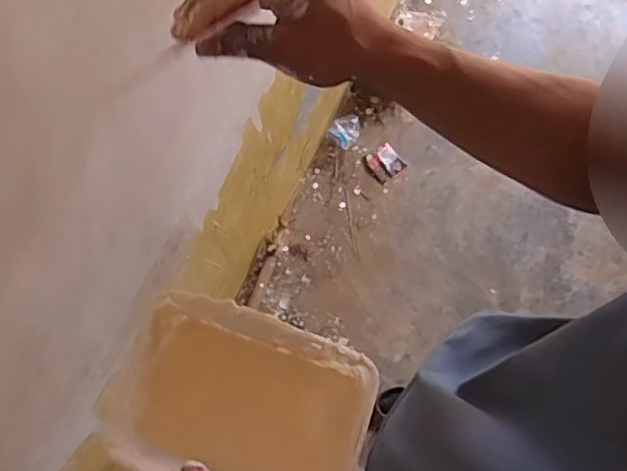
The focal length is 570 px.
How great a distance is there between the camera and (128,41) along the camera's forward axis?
0.567m

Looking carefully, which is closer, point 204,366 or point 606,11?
point 204,366

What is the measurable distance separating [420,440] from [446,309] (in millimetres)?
965

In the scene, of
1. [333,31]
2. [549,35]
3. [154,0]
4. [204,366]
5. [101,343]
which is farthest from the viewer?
[549,35]

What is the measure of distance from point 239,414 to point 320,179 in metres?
1.110

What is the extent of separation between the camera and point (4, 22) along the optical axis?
1.393 ft

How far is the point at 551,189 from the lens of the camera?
44.1 cm

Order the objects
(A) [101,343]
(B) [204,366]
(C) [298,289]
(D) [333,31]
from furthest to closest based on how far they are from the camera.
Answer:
1. (C) [298,289]
2. (A) [101,343]
3. (B) [204,366]
4. (D) [333,31]

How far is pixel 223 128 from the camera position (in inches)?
34.54

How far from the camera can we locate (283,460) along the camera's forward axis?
1.365 ft

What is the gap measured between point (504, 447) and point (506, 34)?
54.83 inches

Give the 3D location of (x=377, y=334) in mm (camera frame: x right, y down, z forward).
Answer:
(152, 236, 1370)

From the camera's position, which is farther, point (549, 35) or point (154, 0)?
point (549, 35)

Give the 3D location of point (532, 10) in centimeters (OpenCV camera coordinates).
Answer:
(60.4, -62.2, 159.5)

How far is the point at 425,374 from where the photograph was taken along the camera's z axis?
54.4cm

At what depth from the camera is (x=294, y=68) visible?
362 mm

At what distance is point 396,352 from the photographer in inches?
53.13

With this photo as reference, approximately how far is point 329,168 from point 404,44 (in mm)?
1120

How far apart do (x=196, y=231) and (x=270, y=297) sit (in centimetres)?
49.1

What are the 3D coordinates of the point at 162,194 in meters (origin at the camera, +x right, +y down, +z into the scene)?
(-0.217, -0.058, 0.801)

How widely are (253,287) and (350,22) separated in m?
1.106

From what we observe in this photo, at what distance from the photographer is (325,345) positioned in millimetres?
387

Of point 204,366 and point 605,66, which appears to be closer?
point 204,366
